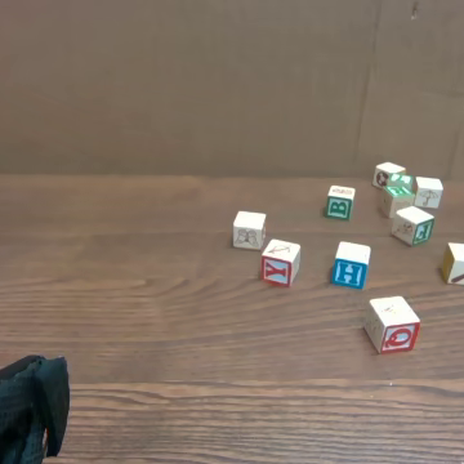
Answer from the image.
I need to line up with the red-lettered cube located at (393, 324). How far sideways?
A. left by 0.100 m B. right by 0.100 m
B.
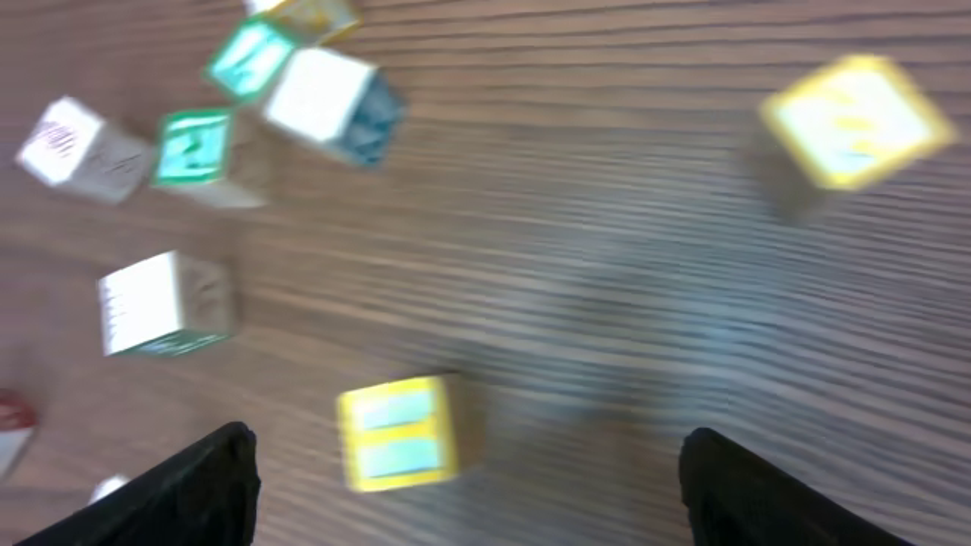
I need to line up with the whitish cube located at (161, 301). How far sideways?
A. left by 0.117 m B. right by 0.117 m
A.
